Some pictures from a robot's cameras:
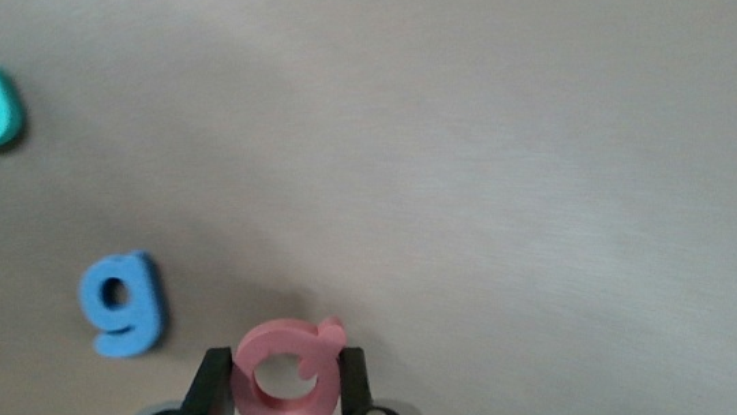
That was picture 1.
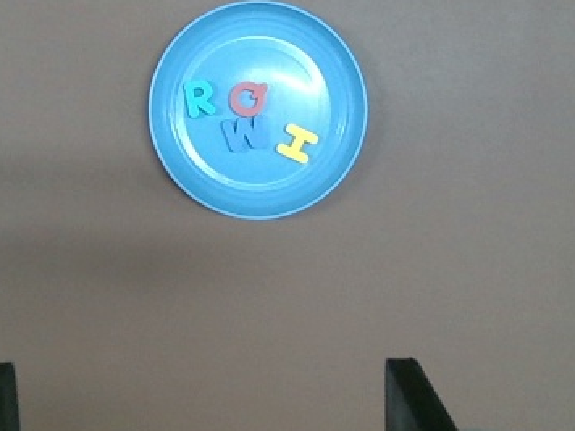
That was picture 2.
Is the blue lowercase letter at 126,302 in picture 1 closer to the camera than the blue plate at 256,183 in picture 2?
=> Yes
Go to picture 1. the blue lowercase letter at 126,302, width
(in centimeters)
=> 2.6 cm
